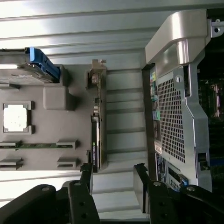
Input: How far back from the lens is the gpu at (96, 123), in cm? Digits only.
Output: 28.6
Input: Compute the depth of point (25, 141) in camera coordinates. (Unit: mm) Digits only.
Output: 352
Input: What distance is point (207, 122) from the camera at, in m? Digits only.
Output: 0.206
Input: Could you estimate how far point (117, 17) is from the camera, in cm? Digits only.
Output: 36.9
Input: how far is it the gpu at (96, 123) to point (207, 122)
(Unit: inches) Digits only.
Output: 6.0
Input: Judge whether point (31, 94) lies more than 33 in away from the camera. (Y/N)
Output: N.
